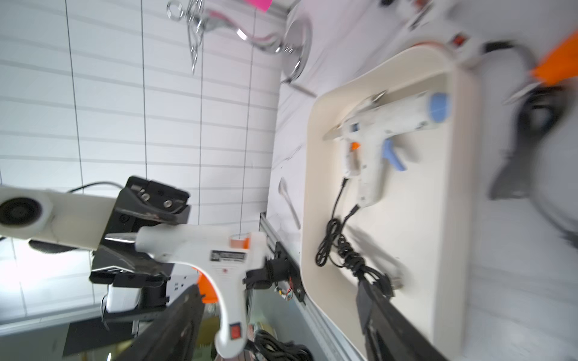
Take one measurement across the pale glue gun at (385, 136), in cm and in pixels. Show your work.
Physical size ≈ 18.5 cm
Edges: (343, 175), (433, 93)
Size in pixels = √((433 - 343)² + (175 - 93)²) = 122 px
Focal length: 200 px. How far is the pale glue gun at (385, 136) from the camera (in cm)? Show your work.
Distance from the camera = focal length × physical size / size in pixels = 200 × 18.5 / 122 = 30.3 cm
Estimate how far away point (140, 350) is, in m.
0.060
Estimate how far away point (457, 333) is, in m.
0.231
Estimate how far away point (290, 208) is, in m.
0.650
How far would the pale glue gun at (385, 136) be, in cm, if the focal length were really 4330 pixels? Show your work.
Distance from the camera = focal length × physical size / size in pixels = 4330 × 18.5 / 122 = 656.6 cm
